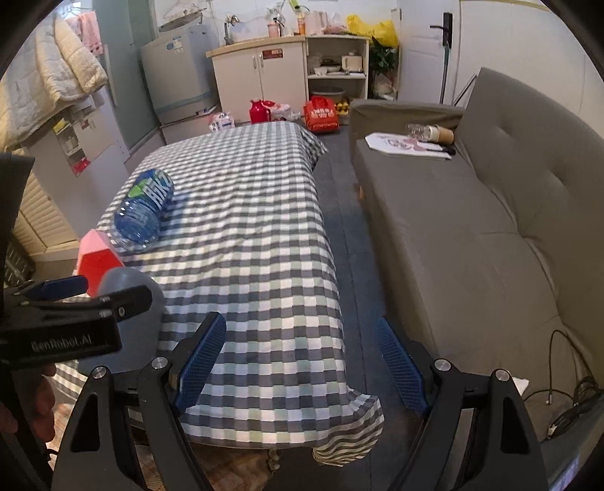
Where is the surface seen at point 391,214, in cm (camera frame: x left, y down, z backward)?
(-23.7, -10.4, -57.9)

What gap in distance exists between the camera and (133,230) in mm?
232

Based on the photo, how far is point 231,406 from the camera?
5.78 inches

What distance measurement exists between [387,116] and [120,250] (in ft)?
3.342

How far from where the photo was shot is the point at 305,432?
0.133 meters

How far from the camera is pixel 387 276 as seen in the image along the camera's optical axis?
61.7 centimetres

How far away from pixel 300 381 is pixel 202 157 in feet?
1.413

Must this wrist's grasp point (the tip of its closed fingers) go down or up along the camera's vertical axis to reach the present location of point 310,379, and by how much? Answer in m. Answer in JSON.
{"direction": "down", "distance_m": 0.058}

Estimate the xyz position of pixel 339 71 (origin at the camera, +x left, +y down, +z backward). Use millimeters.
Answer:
(-313, -1517, -1483)

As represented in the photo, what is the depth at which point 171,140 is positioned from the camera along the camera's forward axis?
1652 mm

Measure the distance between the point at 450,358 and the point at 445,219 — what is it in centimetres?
37.2

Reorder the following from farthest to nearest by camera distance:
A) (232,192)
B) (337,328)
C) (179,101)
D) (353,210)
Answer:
(179,101) → (353,210) → (232,192) → (337,328)

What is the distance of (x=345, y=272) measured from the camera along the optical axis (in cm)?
81.8

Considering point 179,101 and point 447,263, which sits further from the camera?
point 179,101

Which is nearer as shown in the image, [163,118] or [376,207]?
[376,207]

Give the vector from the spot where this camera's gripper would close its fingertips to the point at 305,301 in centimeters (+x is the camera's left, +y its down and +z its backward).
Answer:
(-0.2, 0.4, -6.9)

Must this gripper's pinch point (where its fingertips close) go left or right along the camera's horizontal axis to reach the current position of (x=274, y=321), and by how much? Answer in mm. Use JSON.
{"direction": "left", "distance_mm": 24}

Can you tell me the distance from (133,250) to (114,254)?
0.055m

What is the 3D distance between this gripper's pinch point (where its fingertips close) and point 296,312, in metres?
0.064

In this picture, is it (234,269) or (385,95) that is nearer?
(234,269)

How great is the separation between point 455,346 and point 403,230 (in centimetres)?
30.2

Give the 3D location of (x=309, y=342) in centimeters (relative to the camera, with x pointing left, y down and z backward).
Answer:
(-0.6, 7.0, -17.6)

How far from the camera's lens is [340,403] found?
0.147 meters

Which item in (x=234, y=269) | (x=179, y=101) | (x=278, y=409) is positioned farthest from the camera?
(x=179, y=101)

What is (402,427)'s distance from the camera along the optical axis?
0.464 meters

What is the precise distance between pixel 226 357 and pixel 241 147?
382 millimetres

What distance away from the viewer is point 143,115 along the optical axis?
1312 millimetres
